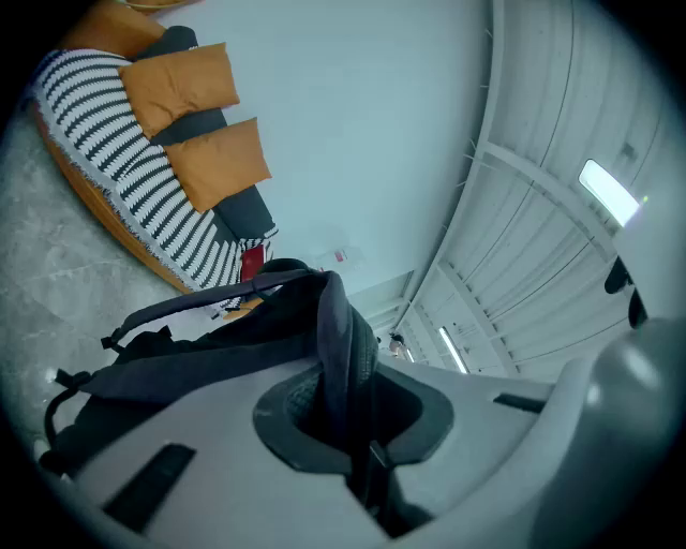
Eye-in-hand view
Tell me how far into the scene the point at (244,239) sits, measured from the camera.
Somewhere near 3.7 ft.
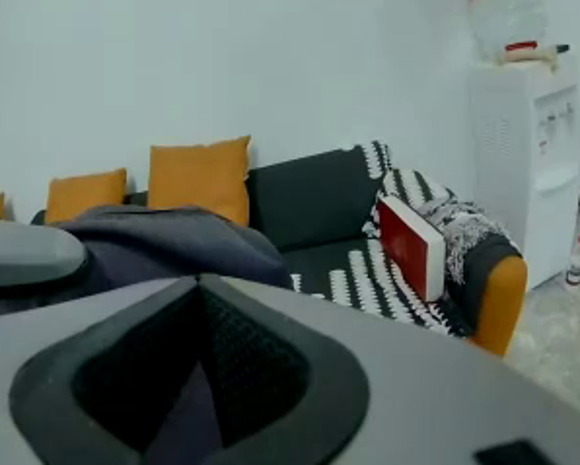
Tell me how far into the scene the point at (446,107) sits, measured from the camera.
Somewhere near 3.5 ft.
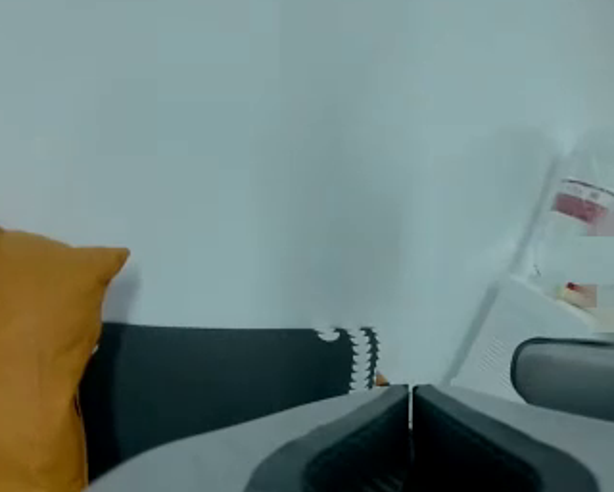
Tell me how far into the scene the point at (388,60) sits, measured from the camera.
Somewhere near 1.4 ft.
